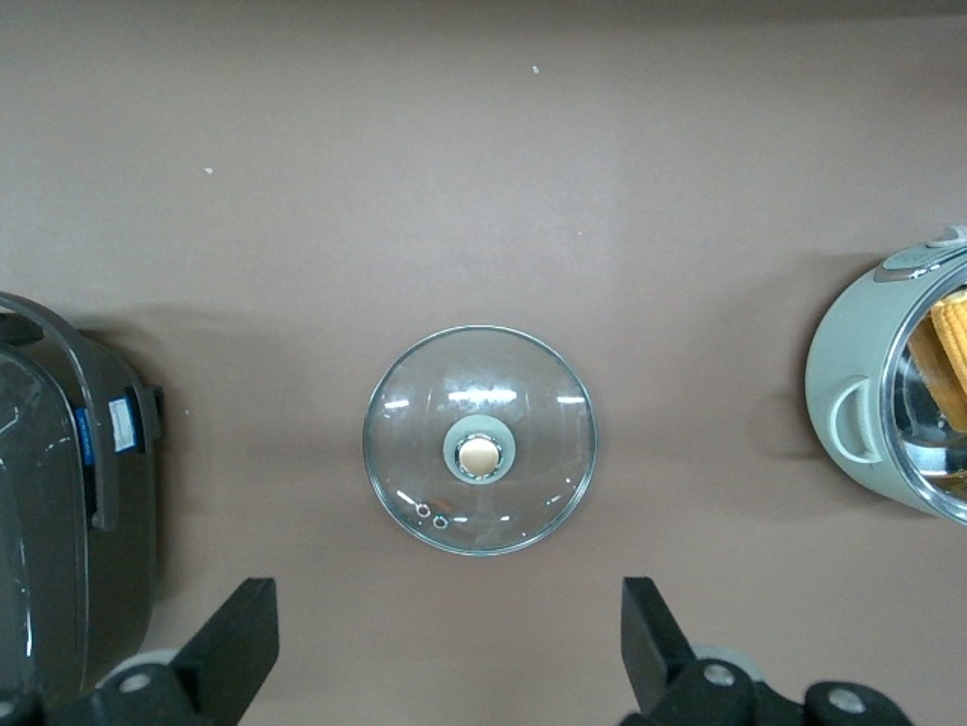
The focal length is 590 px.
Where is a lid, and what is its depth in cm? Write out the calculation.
Position in the image: (481, 437)
Edges: (364, 440), (596, 440)
Size in pixels = 596 − 364 = 232 px
Physical size ≈ 23.7 cm
Depth = focal length × physical size / size in pixels = 590 × 23.7 / 232 = 60.3 cm
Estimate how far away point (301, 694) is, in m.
0.63
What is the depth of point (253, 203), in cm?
58.2
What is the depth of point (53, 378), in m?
0.45
